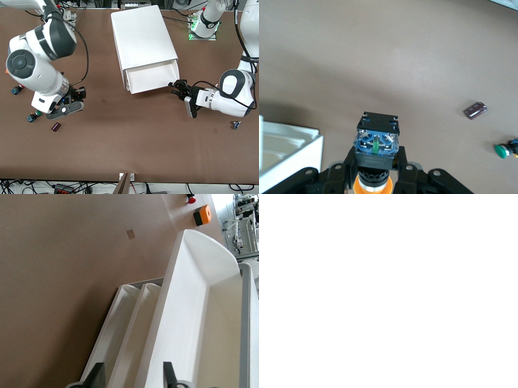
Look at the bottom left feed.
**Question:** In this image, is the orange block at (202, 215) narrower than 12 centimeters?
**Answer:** Yes.

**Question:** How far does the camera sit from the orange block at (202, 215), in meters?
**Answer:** The camera sees the orange block at (202, 215) at a depth of 0.885 meters.

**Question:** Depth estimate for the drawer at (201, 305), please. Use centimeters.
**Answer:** Seen from the camera, the drawer at (201, 305) lies at a depth of 33.4 centimeters.

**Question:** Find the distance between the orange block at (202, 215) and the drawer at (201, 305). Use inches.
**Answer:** The direct distance between the orange block at (202, 215) and the drawer at (201, 305) works out to 28.4 inches.

